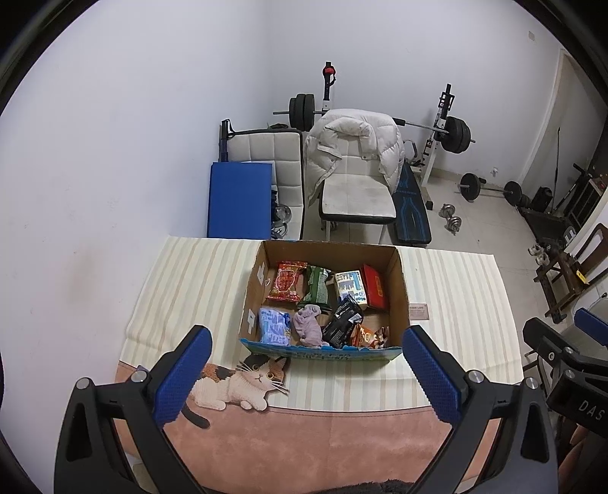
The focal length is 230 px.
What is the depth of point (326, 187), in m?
1.273
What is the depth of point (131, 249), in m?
0.505
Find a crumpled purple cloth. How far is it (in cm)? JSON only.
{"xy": [309, 325], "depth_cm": 46.7}
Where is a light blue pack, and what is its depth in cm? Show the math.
Position in the image: (274, 326)
Opposite edges: (259, 326), (290, 327)
Apparent size = √((290 - 259)² + (327 - 326)²) = 31 px
Physical size ≈ 6.7 cm
Depth = focal length × physical size / apparent size = 230 × 6.7 / 31 = 49.7 cm
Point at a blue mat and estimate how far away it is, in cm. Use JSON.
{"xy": [239, 197], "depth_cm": 96.4}
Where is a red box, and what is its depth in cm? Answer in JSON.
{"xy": [374, 291], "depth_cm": 51.2}
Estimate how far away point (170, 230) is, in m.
0.687
